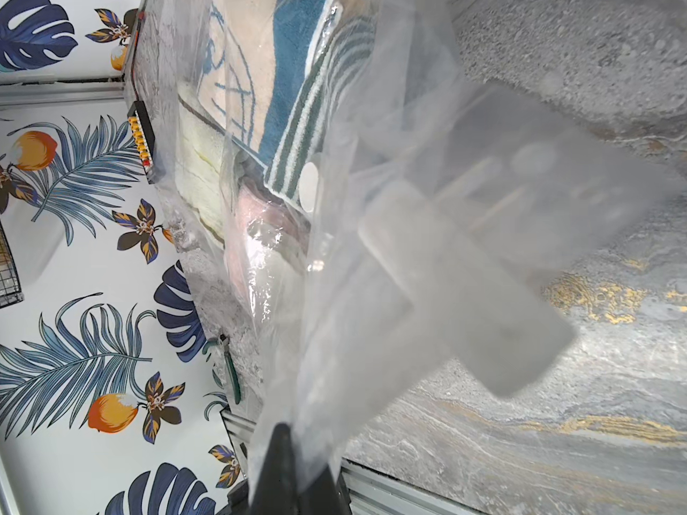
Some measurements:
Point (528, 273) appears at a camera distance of 0.271 m.
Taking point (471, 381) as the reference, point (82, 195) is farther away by 0.360 m.
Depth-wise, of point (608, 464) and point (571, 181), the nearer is point (571, 181).
